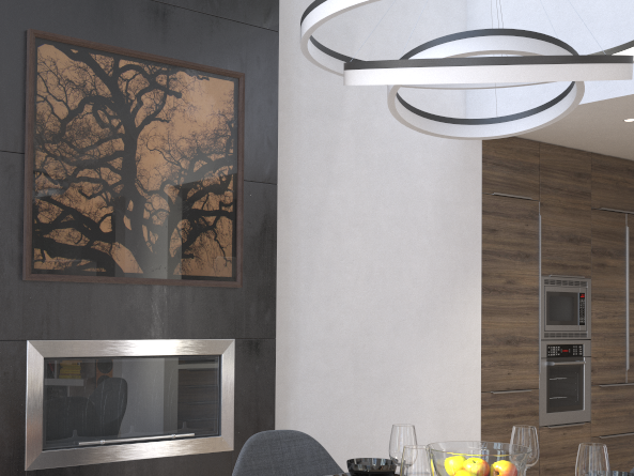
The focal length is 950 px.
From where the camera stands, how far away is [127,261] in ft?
13.0

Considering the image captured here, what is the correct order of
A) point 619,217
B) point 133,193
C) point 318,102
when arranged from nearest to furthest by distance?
1. point 133,193
2. point 318,102
3. point 619,217

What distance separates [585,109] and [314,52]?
3131 millimetres

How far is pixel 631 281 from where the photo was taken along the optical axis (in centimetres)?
712

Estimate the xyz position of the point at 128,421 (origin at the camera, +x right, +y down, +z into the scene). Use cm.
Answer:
(-80, 78, 394)

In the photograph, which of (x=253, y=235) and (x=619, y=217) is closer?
(x=253, y=235)

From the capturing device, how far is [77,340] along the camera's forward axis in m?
3.80

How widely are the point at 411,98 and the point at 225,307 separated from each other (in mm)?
2020

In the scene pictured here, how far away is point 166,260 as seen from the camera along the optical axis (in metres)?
4.08

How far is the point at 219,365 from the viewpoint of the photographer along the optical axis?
14.0 ft

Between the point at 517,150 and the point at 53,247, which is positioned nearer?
the point at 53,247

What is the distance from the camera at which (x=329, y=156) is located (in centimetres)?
521

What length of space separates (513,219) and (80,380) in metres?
3.38

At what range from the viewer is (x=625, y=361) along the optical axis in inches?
277

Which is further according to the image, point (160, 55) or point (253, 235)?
point (253, 235)

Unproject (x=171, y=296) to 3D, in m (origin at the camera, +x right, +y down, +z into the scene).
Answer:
(-0.64, 0.26, 4.11)

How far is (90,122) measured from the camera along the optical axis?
3885mm

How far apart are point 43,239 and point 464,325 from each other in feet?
9.78

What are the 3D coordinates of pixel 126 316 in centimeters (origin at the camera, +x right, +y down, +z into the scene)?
(-80, 33, 396)

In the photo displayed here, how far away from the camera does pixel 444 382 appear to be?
5.72 metres

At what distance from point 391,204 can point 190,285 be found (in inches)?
67.7

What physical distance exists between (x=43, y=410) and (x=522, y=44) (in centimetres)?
236

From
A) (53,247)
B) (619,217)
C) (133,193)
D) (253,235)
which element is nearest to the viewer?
(53,247)
